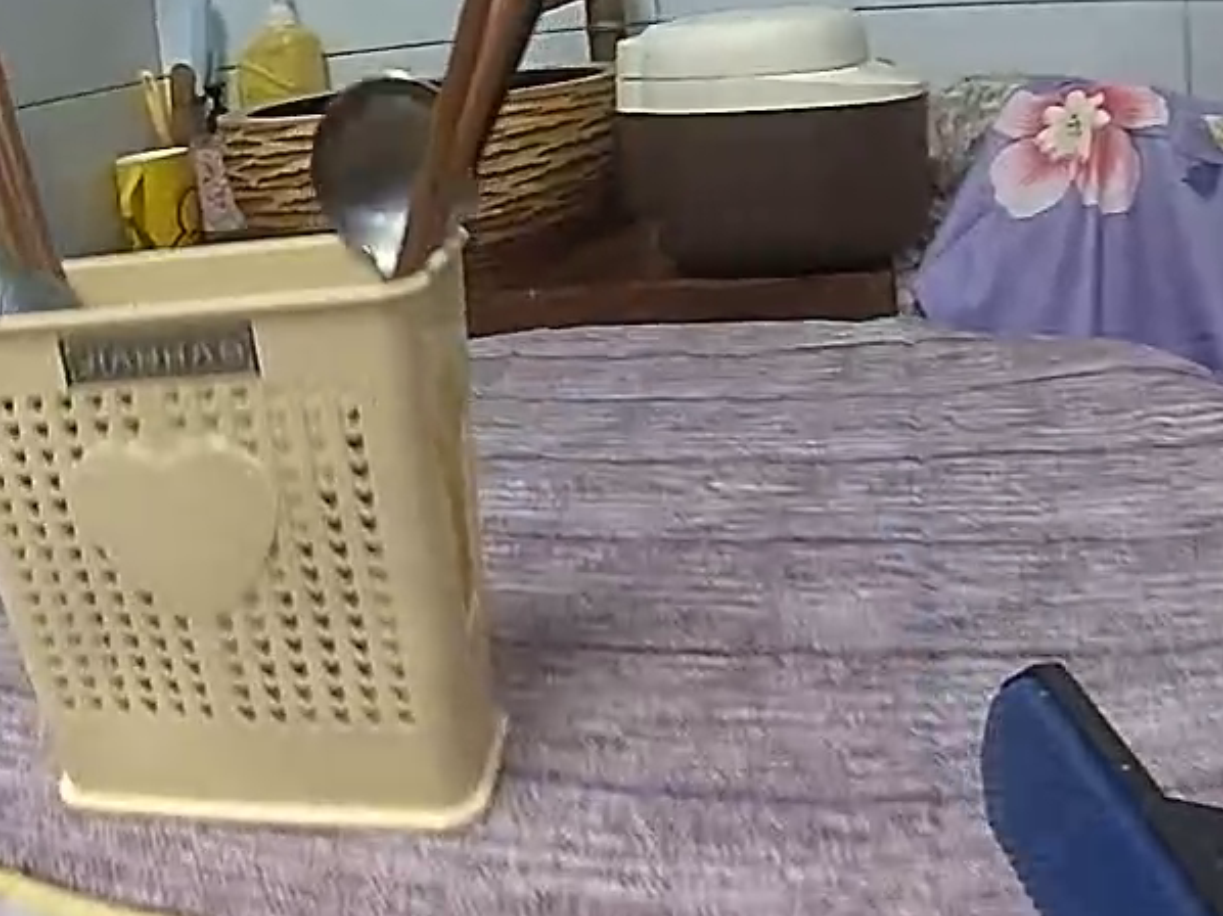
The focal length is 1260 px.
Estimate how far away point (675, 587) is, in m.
0.45
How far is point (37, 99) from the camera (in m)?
1.20
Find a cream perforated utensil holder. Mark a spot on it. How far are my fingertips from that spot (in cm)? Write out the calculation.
Where the fingertips would meet: at (491, 668), depth ≈ 12.9 cm
Cream perforated utensil holder: at (221, 483), depth ≈ 30.3 cm
Forward = object depth − fingertip depth = 30.3 − 12.9 = 17.4 cm
Right of the fingertips ≈ -6.5 cm
Down from the fingertips ≈ 0.3 cm
Distance = √(forward² + right² + down²) = √(17.4² + (-6.5)² + 0.3²) = 18.6 cm
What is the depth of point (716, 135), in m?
0.86
